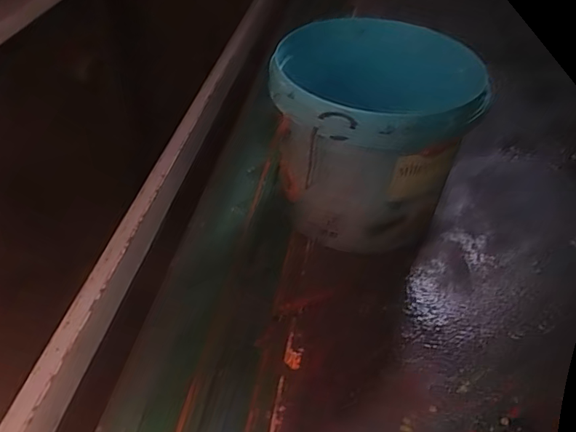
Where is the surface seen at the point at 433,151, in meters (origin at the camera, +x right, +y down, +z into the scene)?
(0.117, -0.052, 0.439)

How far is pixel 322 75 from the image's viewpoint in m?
0.527

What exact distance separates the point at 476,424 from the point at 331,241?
19.9 cm

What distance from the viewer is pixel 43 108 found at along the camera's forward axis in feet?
4.443

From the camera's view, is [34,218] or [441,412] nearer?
[441,412]

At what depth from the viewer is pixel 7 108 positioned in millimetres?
1399

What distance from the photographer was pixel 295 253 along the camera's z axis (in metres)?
0.502

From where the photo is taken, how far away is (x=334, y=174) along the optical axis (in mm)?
449

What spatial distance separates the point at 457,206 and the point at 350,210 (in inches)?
6.22

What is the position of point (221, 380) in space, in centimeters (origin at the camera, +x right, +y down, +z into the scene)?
(-5.0, 12.3, 40.9)

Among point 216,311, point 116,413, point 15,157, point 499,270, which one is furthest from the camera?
point 15,157

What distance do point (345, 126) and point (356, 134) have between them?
0.011 metres

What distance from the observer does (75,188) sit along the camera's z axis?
1.454 m

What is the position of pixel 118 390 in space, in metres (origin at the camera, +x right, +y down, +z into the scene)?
(-0.125, 0.129, 0.405)

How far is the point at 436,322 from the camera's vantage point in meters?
0.458

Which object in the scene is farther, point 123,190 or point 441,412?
point 123,190

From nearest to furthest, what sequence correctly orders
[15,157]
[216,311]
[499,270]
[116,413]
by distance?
1. [116,413]
2. [216,311]
3. [499,270]
4. [15,157]

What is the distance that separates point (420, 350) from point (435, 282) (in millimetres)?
76

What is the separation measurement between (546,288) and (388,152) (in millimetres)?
209

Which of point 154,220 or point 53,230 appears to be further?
point 53,230

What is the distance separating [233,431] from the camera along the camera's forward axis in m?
0.375

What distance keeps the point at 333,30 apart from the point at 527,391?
354mm

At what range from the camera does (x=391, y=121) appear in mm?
400
